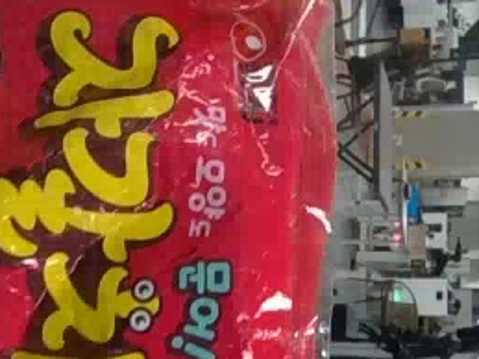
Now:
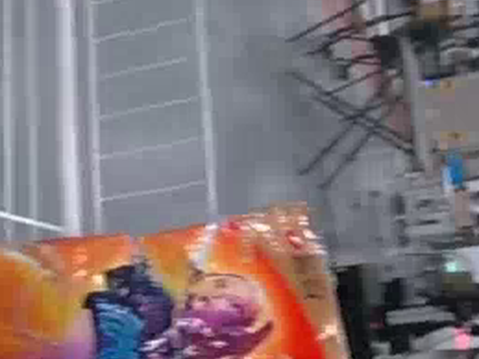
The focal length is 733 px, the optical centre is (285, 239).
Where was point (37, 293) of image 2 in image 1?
out of view
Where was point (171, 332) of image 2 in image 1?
out of view
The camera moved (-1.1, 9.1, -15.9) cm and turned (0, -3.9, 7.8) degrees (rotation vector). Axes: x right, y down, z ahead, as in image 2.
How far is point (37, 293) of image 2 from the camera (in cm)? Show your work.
Match in image 1: out of view, so can't triangulate
Depth ≈ 33.5 cm
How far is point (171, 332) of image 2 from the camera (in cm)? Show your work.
Match in image 1: out of view, so can't triangulate
Depth ≈ 34.7 cm
